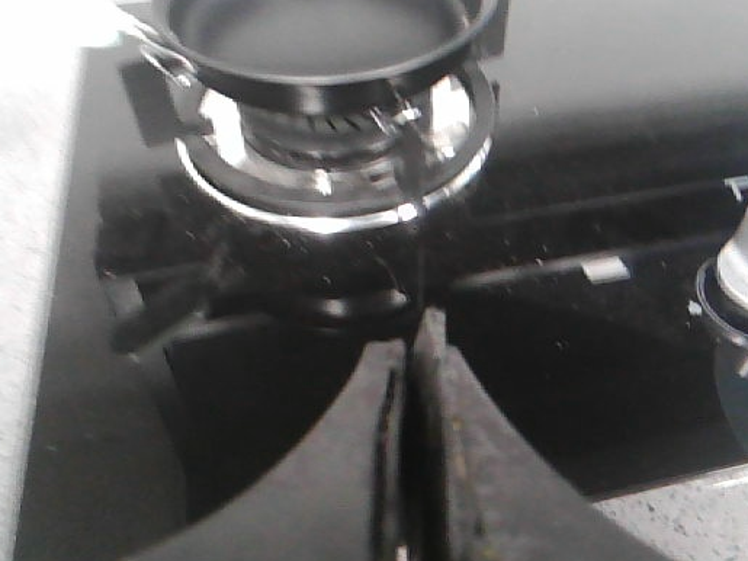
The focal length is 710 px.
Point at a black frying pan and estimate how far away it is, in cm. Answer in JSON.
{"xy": [326, 15], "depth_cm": 37.5}
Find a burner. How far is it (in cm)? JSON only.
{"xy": [307, 172], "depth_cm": 36.2}
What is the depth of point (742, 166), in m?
0.385
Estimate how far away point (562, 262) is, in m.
0.341
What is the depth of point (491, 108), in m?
0.405
